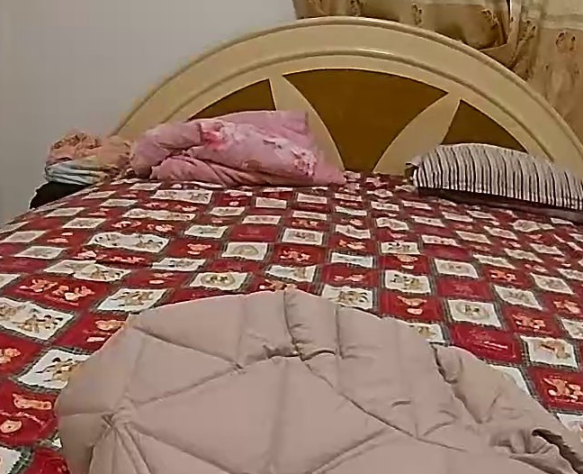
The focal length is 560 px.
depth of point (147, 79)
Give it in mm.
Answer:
2036 mm.
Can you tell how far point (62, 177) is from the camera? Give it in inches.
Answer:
73.8 in.
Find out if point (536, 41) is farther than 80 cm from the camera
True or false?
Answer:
True.
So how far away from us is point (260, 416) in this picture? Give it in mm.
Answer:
251 mm.
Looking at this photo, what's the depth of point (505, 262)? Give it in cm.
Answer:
97.4 cm.
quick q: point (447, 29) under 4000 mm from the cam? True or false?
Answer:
True.
